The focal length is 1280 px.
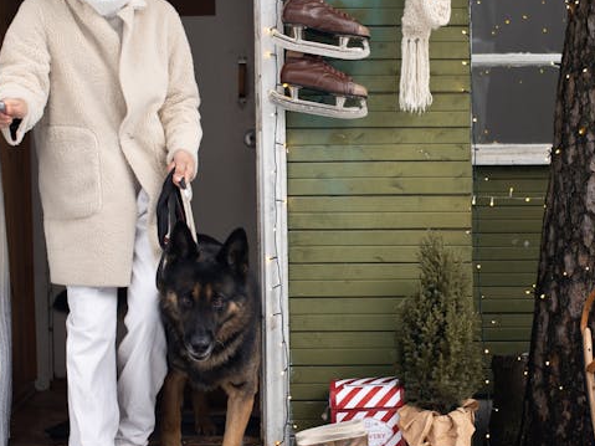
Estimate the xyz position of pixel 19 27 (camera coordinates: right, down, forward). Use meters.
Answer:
(-0.90, -0.63, 4.21)

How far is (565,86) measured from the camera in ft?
15.5

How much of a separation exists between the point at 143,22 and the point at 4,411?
1458mm

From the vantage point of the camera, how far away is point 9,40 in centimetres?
421

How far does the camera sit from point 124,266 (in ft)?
13.9

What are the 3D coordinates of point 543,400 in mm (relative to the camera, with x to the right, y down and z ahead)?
(919, 664, 4759)

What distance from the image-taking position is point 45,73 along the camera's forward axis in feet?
13.8

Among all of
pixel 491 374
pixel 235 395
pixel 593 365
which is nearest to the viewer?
pixel 593 365

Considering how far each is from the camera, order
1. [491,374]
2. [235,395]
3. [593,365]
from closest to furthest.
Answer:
[593,365], [235,395], [491,374]

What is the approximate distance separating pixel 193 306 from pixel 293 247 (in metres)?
0.51

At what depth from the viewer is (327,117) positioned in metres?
4.56

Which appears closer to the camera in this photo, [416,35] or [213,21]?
[416,35]

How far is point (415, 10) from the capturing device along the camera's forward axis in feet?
14.5

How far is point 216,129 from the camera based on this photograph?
5860mm

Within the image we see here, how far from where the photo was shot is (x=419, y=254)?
4611 mm

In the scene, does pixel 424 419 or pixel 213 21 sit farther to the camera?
pixel 213 21

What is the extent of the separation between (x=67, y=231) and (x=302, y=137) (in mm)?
900

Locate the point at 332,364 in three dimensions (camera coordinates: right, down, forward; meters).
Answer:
(0.13, 0.51, 4.61)

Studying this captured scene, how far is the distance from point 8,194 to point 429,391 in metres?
1.95

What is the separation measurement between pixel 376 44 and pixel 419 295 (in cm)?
91

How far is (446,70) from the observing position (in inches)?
181

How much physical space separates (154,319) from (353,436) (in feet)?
2.73
